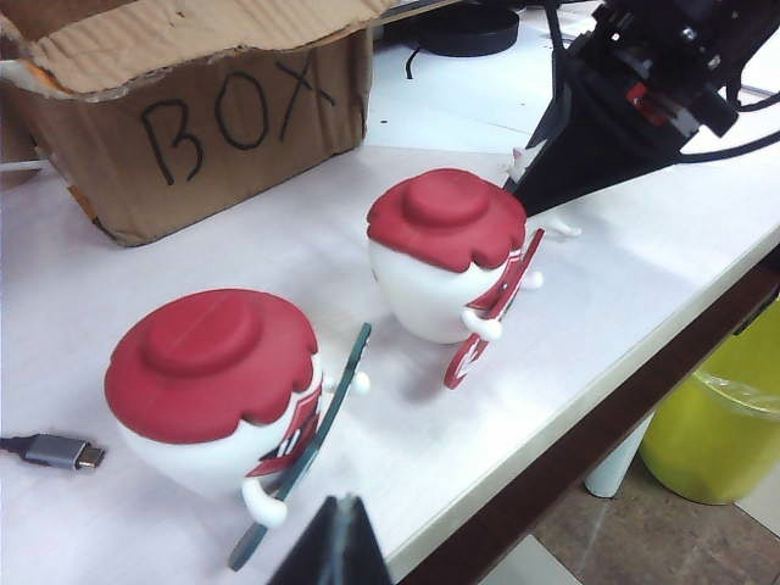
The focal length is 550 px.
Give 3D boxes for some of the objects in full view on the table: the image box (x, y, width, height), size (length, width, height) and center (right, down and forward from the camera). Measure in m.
- red and white figurine: [105, 289, 218, 239], [0.061, 0.056, 0.075], [-0.053, 0.042, 0.190] m

